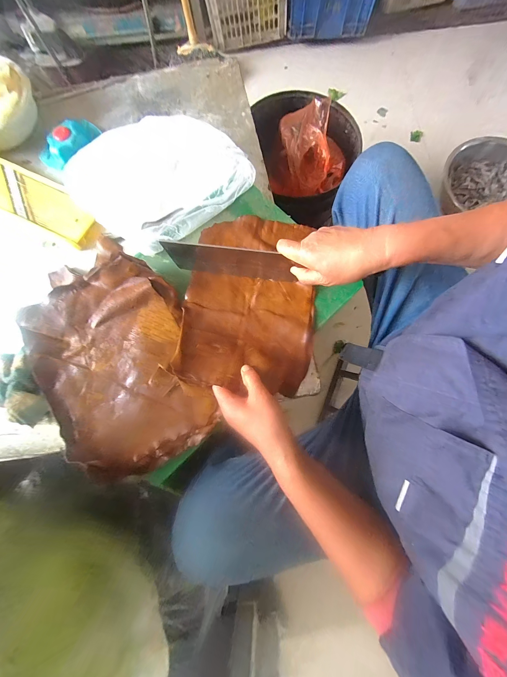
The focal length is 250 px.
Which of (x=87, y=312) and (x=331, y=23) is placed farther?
(x=331, y=23)

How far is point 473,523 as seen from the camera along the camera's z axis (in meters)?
0.17

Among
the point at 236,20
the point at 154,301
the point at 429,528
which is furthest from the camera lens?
the point at 236,20

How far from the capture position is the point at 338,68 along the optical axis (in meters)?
1.05

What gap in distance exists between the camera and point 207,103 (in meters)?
0.52

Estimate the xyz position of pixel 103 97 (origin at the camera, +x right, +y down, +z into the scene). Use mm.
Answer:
(-325, -528, 527)

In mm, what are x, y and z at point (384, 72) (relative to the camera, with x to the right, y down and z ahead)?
(597, -1209, 1035)

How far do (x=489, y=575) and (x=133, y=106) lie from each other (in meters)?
0.83

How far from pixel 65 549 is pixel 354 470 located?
0.43 meters

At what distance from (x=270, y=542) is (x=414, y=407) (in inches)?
10.04

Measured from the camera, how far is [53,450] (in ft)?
1.41

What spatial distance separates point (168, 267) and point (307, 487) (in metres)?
0.40

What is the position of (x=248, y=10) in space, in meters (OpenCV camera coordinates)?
(-0.017, -1.291, 0.900)

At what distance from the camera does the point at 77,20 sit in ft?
3.17

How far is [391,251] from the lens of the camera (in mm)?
275

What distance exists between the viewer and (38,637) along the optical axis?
305 mm

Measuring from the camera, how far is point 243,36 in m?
0.99

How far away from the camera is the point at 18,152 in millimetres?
523

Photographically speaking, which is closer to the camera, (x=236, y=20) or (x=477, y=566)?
(x=477, y=566)

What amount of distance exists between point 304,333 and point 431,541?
28.0cm

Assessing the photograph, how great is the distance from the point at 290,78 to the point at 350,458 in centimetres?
153.6

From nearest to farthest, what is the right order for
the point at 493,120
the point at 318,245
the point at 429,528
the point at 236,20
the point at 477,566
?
the point at 477,566 → the point at 429,528 → the point at 318,245 → the point at 236,20 → the point at 493,120
